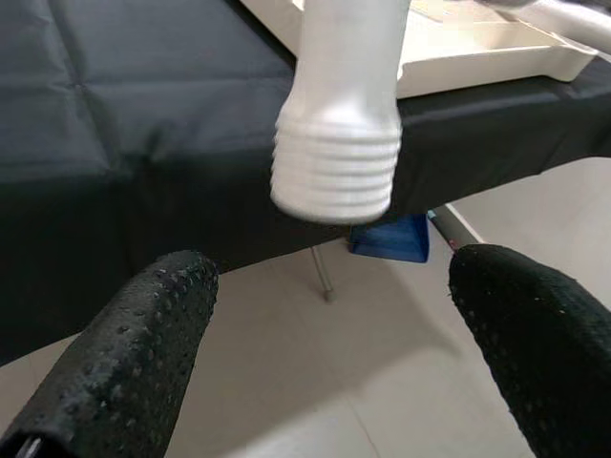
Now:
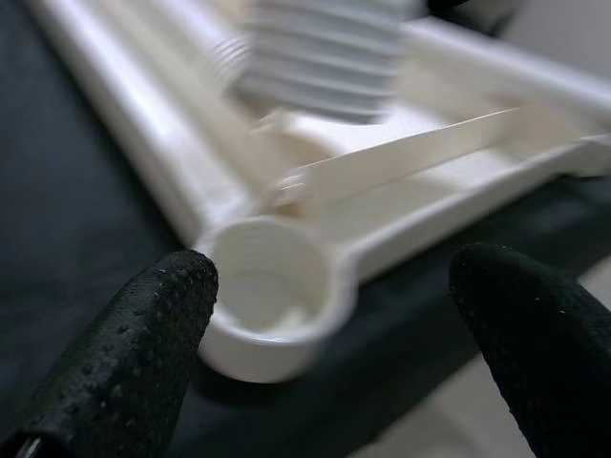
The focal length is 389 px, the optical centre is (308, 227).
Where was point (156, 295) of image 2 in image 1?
on the gripper
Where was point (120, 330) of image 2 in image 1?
on the gripper
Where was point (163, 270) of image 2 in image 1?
on the gripper
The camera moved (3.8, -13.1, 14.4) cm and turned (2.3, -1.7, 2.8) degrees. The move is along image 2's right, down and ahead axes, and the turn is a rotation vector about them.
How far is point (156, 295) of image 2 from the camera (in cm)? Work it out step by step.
Same point in image 1: it moves with the camera, so can't triangulate
Depth by eye: about 7.4 cm
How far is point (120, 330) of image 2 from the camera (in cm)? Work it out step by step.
Same point in image 1: it moves with the camera, so can't triangulate
Depth by eye: about 6.5 cm
